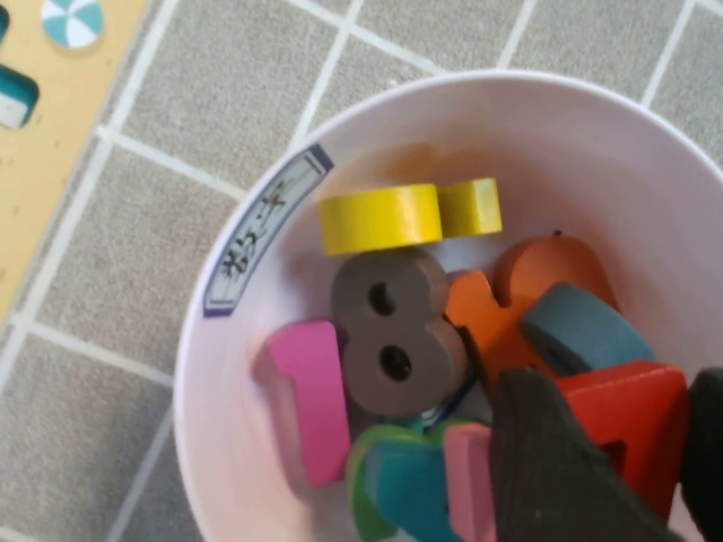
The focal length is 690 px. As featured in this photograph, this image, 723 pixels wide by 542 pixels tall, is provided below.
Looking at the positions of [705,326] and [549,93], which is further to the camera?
[705,326]

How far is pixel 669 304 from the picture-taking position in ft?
0.53

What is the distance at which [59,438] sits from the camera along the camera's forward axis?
0.535ft

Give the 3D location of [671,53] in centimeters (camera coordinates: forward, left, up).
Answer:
(18.1, -8.0, 5.9)

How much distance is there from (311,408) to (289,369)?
1.0 centimetres

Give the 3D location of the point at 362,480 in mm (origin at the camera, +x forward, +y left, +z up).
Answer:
(149, 0, -44)

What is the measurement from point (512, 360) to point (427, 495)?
1.64 inches

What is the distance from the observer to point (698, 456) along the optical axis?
0.11 m

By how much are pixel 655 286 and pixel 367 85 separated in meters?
0.08

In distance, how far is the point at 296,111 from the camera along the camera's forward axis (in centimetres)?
16.7

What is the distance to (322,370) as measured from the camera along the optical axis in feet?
0.52

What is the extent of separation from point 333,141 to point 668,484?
0.269 ft

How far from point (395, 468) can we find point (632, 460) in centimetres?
4.6

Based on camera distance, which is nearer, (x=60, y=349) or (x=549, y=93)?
(x=549, y=93)

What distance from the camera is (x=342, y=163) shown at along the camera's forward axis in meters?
0.14

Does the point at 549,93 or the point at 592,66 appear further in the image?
the point at 592,66

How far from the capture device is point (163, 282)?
0.16 m

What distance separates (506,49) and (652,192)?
0.175ft

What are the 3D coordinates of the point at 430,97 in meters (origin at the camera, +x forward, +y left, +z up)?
(0.127, -0.012, 0.033)

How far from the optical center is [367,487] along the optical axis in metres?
0.15

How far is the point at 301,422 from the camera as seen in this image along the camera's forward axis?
0.519 ft
